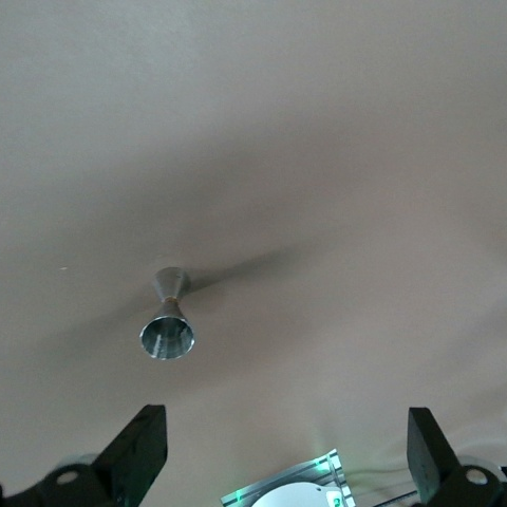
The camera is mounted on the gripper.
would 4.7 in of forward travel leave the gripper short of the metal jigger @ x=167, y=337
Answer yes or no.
yes
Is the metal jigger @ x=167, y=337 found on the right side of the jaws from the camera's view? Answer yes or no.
no
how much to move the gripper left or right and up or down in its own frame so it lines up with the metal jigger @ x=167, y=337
left by 5.1 in, down by 1.2 in
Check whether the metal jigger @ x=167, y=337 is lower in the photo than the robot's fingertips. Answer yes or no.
no
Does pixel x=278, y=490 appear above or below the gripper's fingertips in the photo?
below
